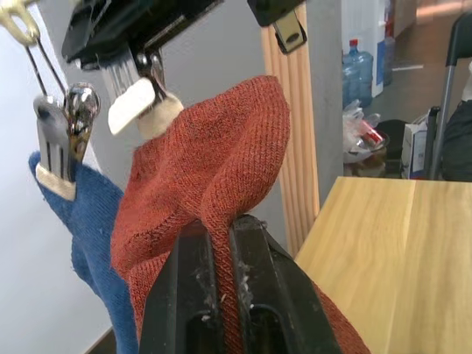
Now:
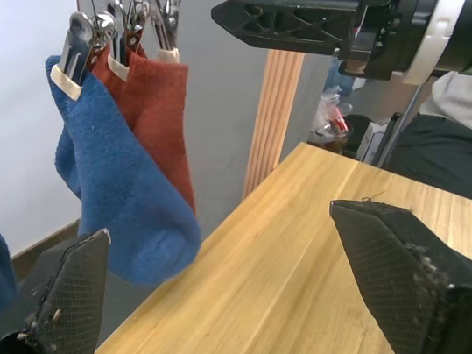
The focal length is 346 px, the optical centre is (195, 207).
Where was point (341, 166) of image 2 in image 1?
[397, 193]
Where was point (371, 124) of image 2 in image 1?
[407, 126]
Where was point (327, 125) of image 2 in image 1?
[360, 141]
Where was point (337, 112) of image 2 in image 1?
[365, 125]
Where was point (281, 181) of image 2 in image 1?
[329, 233]
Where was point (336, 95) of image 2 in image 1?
[359, 109]
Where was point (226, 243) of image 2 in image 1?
hidden
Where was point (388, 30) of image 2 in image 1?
moved
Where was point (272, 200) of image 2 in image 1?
[325, 260]
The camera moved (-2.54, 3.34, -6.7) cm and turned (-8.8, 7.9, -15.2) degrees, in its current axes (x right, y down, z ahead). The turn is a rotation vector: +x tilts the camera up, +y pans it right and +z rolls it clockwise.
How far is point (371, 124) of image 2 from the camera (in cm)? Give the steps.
Match in image 1: (407, 126)
Lens distortion: small
Without the rotation = (407, 126) rotated by (8.8, -7.9, 15.2) degrees = (372, 128)
Shift in y = 128 - 124 = 4 px, too small to triangulate
Estimated depth ≈ 133.2 cm
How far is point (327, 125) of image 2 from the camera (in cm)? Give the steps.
Match in image 1: (360, 141)
Lens distortion: small
Without the rotation = (360, 141) rotated by (8.8, -7.9, 15.2) degrees = (327, 129)
Shift in y = 129 - 125 = 4 px, too small to triangulate
Estimated depth ≈ 132.6 cm
